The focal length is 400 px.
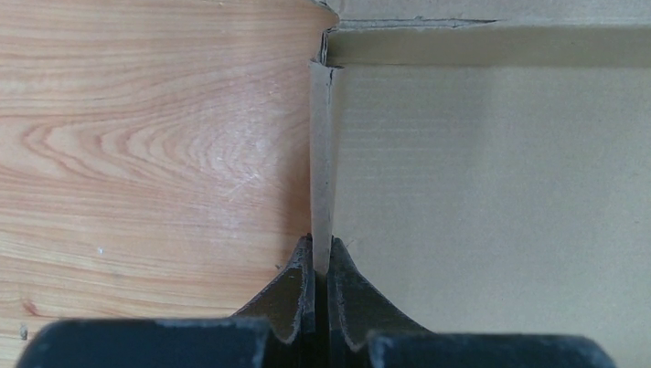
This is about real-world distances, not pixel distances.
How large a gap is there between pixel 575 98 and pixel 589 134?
0.02 m

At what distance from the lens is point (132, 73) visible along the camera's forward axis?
161 mm

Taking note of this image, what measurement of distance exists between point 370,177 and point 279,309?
0.09m

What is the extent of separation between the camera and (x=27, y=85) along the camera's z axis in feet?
0.53

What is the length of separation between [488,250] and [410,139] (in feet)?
0.21

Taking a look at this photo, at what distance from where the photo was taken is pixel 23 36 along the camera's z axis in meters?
0.16

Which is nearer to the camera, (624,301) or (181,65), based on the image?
(181,65)

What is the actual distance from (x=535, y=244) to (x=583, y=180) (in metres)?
0.03

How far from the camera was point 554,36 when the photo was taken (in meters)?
0.15

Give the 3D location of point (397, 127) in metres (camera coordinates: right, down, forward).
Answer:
(0.028, -0.022, 0.156)

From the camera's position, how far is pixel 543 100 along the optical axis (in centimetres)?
15.8

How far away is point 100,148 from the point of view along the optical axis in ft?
0.55

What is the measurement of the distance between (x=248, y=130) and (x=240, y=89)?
0.67 inches

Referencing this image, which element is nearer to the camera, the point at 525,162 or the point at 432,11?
the point at 432,11

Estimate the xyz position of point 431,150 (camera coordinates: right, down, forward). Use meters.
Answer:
(0.043, -0.014, 0.160)

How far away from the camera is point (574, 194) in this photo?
0.17 m

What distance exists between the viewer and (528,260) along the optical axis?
0.17 meters

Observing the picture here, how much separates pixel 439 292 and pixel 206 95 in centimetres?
13.3

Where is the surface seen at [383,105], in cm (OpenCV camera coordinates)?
(2.2, -3.0, 15.4)

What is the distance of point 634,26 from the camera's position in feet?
0.49
